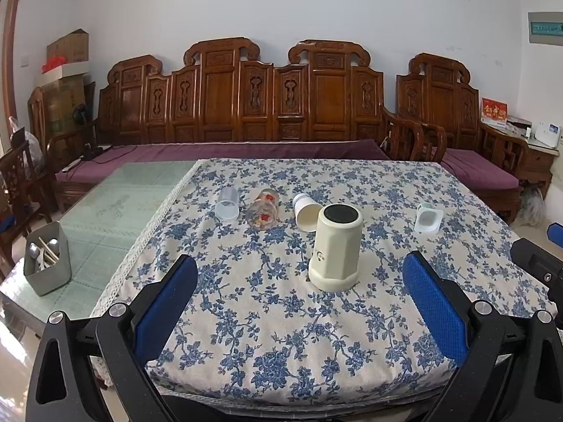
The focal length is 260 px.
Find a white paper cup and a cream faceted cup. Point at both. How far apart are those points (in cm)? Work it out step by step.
White paper cup: pixel (306, 211), depth: about 55.4 cm
Cream faceted cup: pixel (335, 249), depth: about 37.5 cm
Gap across the image: about 5.5 cm
Depth gap = 55.4 - 37.5 = 17.9 cm
Straight-line distance = sqrt(gap across the image^2 + depth gap^2) = sqrt(5.5^2 + 17.9^2) = 18.7 cm
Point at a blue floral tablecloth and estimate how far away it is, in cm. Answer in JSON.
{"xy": [285, 316], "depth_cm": 36.1}
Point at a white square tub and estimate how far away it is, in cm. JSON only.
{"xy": [428, 218], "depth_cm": 55.2}
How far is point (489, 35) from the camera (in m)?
1.350
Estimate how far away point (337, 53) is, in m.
1.471
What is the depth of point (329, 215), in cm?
38.6
